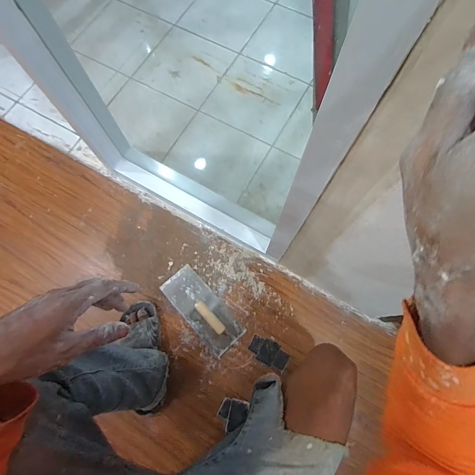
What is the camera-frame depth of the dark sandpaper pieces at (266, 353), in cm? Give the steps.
Edge pixels: (250, 342), (287, 362)
Physical size across the view: about 12.2 cm
Apparent size = sqrt((287 - 250)^2 + (362 - 342)^2) = 42 px
Focal length: about 300 px
Distance = focal length * physical size / apparent size = 300 * 12.2 / 42 = 87.1 cm
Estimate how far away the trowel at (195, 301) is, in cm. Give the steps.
Edge pixels: (174, 274), (233, 344)
Physical size across the view: about 26.4 cm
Apparent size = sqrt((233 - 174)^2 + (344 - 274)^2) = 92 px
Distance = focal length * physical size / apparent size = 300 * 26.4 / 92 = 86.1 cm
